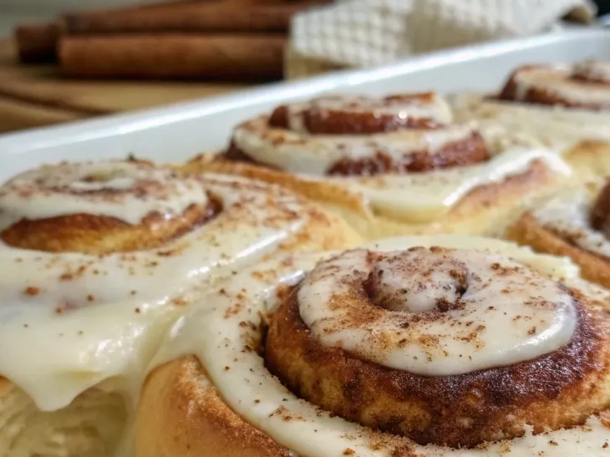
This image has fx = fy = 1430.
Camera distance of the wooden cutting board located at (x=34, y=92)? 41.8cm, roughly.
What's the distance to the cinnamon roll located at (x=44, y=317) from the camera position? Roughly 23.9cm.
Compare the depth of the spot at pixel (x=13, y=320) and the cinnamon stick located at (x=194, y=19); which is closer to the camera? The spot at pixel (x=13, y=320) is closer to the camera.
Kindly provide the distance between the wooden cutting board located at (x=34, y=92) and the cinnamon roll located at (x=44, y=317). Close to 19.4cm.
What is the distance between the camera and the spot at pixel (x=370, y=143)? 30.9cm.
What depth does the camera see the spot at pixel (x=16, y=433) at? Its depth is about 23.9cm.
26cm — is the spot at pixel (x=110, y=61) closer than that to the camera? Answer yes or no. No.
